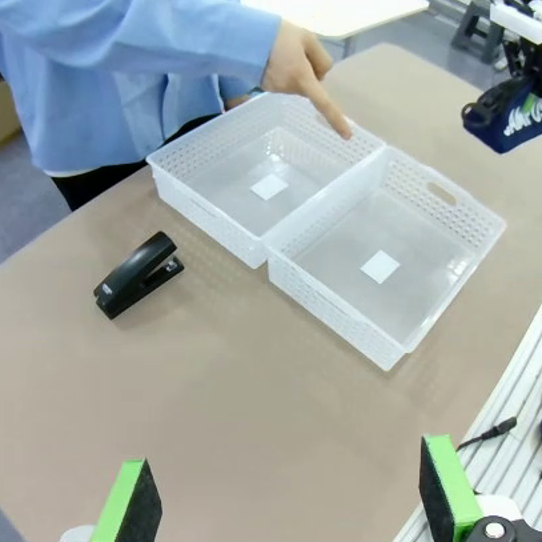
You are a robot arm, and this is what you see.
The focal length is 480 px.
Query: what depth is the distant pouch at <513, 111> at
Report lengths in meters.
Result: 0.548 m
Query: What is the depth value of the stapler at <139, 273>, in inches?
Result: 22.1 in
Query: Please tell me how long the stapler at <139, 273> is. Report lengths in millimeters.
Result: 115 mm
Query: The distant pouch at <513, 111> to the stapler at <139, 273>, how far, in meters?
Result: 0.542 m
